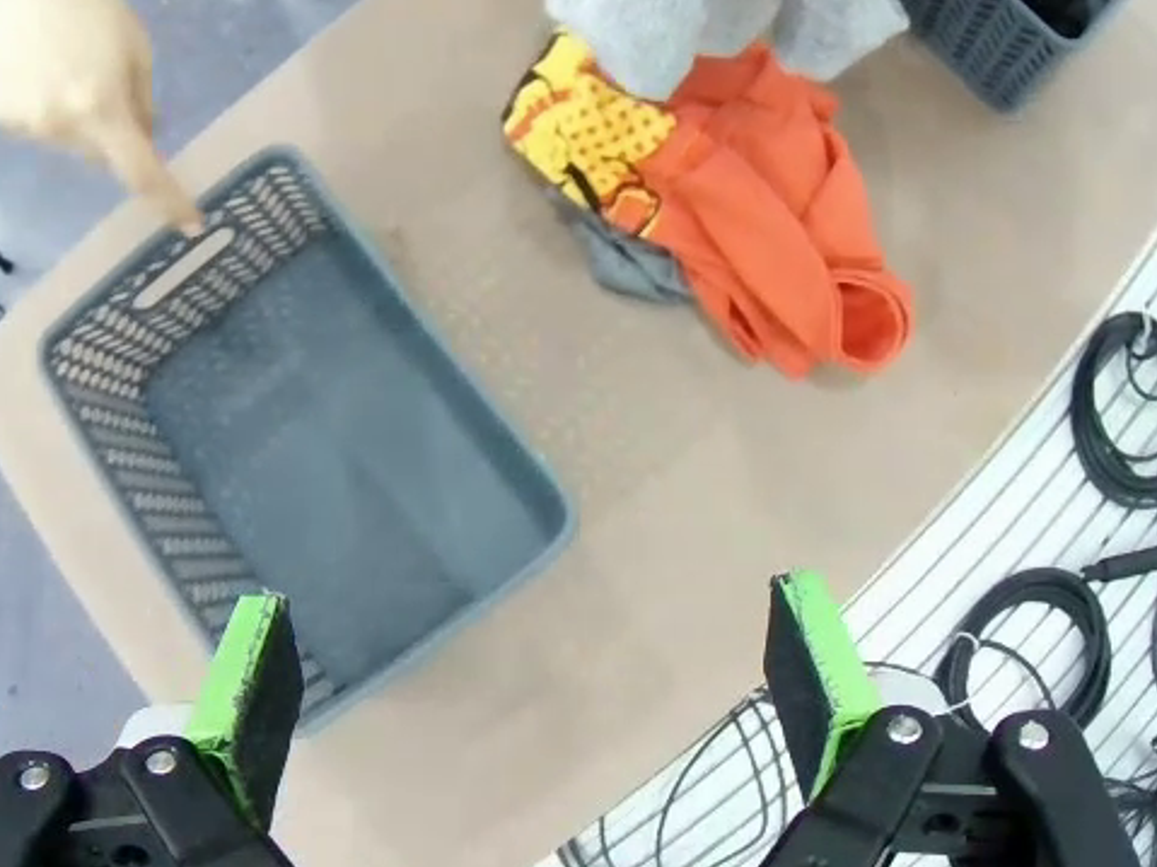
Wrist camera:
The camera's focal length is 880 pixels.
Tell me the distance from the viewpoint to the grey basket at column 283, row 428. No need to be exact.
The depth is 62 cm.
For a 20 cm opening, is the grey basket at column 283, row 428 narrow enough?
No.
